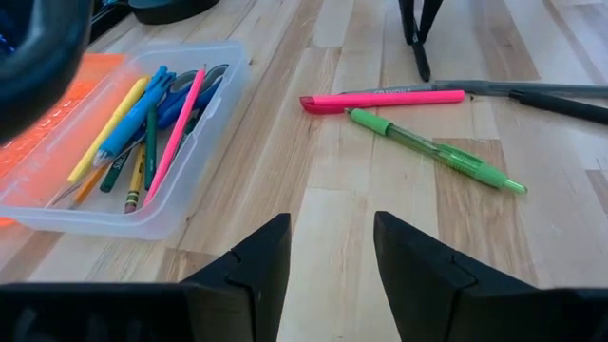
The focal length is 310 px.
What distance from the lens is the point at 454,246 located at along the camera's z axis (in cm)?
17.6

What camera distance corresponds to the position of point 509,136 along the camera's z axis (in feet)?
0.74

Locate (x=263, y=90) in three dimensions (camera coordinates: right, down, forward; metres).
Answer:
(-0.043, -0.085, 0.311)

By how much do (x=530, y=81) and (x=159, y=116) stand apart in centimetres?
32.5

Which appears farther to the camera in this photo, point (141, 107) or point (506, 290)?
point (141, 107)

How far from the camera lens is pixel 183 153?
0.697 ft

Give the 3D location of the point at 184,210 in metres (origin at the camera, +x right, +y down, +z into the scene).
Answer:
(-0.087, 0.026, 0.220)

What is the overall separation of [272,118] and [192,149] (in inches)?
3.42

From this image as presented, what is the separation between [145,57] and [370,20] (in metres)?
0.27

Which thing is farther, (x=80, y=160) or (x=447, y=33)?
(x=447, y=33)

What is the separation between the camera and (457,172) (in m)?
0.21

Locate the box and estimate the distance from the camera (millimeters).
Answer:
[124,142], 249 millimeters

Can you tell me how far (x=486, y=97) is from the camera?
0.26 m

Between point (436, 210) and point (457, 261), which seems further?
point (436, 210)

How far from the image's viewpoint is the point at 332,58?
333 mm

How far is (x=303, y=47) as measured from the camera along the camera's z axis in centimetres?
35.8

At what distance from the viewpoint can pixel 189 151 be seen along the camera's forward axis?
215 millimetres

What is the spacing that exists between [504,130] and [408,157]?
76 millimetres
